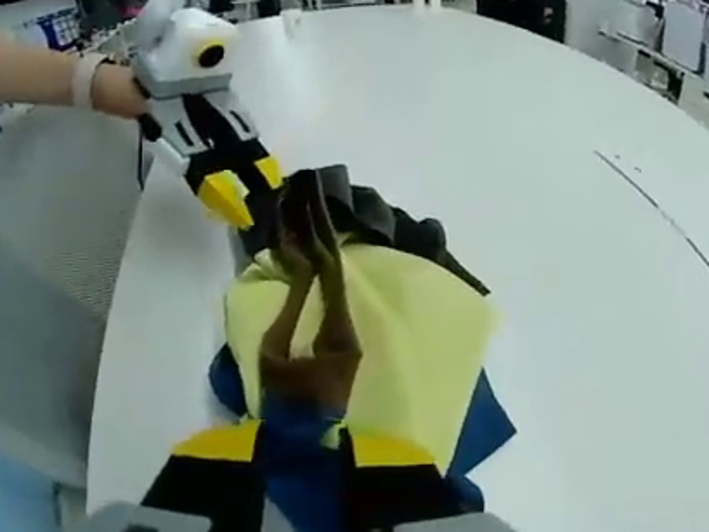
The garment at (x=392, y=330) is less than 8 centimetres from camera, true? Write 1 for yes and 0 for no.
0
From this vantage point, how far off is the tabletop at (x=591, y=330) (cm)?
The tabletop at (x=591, y=330) sits about 22.7 centimetres away.
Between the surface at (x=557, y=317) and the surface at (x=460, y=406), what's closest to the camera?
The nearer one is the surface at (x=460, y=406).
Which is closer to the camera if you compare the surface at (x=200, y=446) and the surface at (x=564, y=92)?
It's the surface at (x=200, y=446).
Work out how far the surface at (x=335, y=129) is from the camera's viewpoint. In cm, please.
The surface at (x=335, y=129) sits about 44.7 centimetres away.
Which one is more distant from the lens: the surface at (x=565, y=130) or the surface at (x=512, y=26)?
That's the surface at (x=512, y=26).
